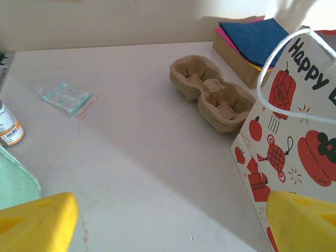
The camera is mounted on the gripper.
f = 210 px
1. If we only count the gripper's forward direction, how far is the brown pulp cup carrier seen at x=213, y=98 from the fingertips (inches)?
About 13.9 in, forward only.
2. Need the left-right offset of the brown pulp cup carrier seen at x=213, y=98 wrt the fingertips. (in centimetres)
9.2 cm right, roughly.
